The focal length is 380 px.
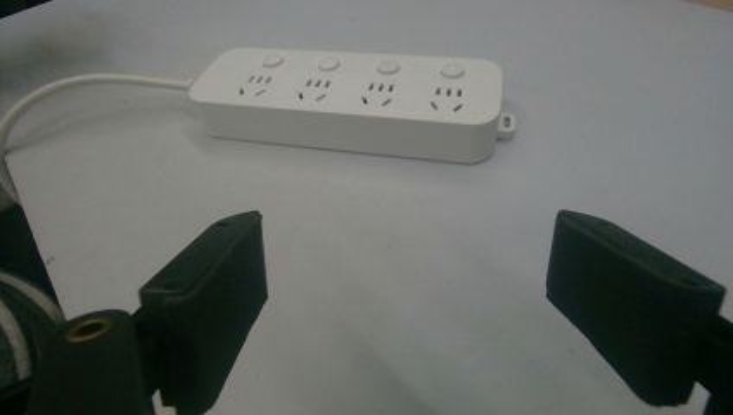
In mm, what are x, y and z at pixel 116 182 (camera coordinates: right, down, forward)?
(-166, -16, 248)

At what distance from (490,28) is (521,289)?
25.1 centimetres

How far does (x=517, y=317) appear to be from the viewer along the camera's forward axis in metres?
0.171

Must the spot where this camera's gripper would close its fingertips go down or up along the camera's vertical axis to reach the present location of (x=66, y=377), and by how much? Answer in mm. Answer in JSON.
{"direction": "down", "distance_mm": 16}

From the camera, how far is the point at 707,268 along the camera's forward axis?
0.179 m

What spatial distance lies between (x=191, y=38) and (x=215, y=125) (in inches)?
6.72

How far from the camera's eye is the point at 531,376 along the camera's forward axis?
0.511 feet

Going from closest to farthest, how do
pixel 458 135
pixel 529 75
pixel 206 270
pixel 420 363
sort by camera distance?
pixel 206 270 → pixel 420 363 → pixel 458 135 → pixel 529 75

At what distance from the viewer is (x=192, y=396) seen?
6.6 cm

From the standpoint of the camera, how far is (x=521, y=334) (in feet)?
0.546

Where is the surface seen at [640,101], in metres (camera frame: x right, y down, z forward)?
(0.190, -0.073, 0.258)

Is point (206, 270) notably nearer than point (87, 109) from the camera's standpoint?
Yes

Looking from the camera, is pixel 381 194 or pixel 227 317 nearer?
pixel 227 317

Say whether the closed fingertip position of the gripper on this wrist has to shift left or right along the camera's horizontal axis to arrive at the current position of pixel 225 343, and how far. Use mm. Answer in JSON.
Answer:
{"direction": "left", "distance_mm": 37}

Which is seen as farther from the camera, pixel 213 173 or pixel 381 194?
pixel 213 173

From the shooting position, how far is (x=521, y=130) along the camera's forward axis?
0.248 m

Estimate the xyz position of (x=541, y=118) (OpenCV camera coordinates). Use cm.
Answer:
(11.9, -6.0, 25.4)

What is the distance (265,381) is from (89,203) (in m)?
0.173

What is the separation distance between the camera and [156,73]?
0.333 meters

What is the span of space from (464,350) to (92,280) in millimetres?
196

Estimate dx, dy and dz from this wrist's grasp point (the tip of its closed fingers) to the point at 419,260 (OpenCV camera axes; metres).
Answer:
(0.019, 0.021, 0.081)

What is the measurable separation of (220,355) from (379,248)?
133 millimetres

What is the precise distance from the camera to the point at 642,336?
0.072 meters

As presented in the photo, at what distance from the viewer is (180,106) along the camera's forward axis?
0.977ft

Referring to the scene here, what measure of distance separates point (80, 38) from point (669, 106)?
1.744 ft

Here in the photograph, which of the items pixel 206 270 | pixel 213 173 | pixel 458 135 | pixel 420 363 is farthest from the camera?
pixel 213 173

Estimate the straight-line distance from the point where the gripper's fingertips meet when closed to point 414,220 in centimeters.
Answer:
9.9
